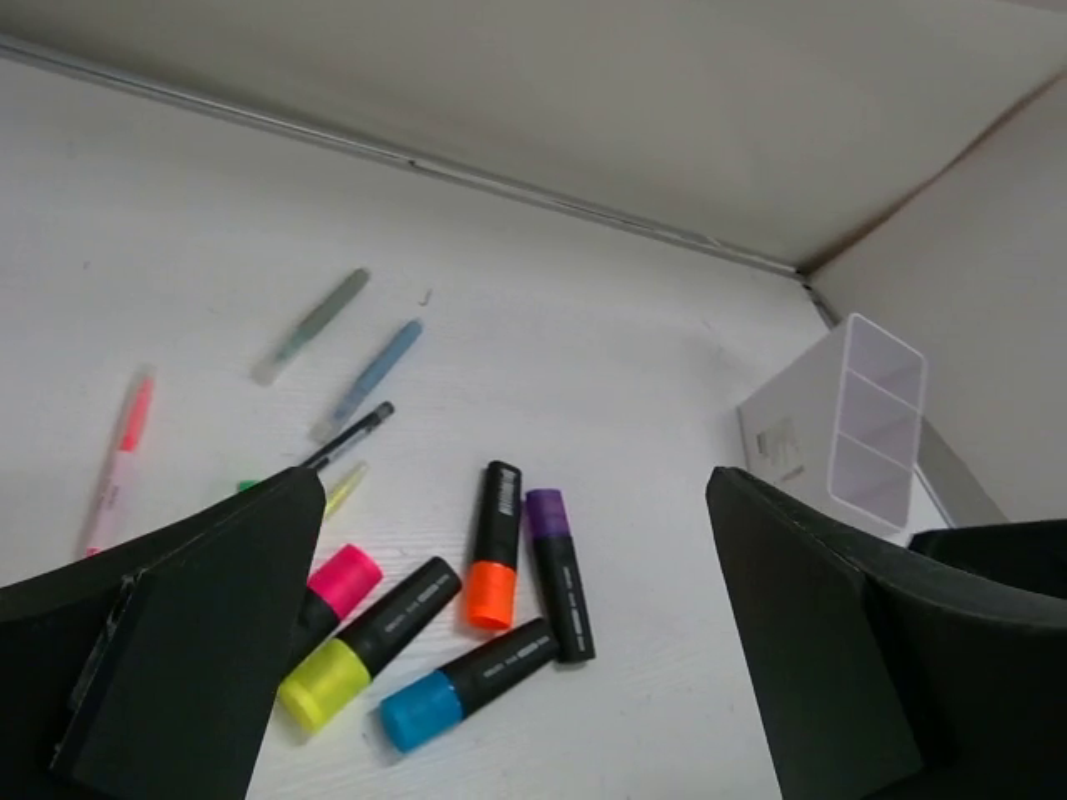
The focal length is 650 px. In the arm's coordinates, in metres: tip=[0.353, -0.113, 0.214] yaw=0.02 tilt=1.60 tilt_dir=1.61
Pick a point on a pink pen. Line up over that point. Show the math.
Pink pen: pixel (105, 517)
Where the gripper would land: (298, 702)
Error right in the picture ≈ -0.098 m
Error up in the picture ≈ 0.065 m
Picture right, in the arm's axes = (cos(yaw), sin(yaw)) = (cos(0.02), sin(0.02)) = (1.000, 0.020)
Picture up, in the arm's axes = (-sin(yaw), cos(yaw)) = (-0.020, 1.000)
Move = error right · picture right + error up · picture up = -0.098 · (1.000, 0.020) + 0.065 · (-0.020, 1.000) = (-0.099, 0.063) m
Goal = tip + move = (0.353, -0.113) + (-0.099, 0.063) = (0.254, -0.050) m
Distance to move = √((-0.099)² + 0.063²) = 0.117 m
Lined up before moving (within 0.02 m)? 0.117 ≥ 0.02, so no
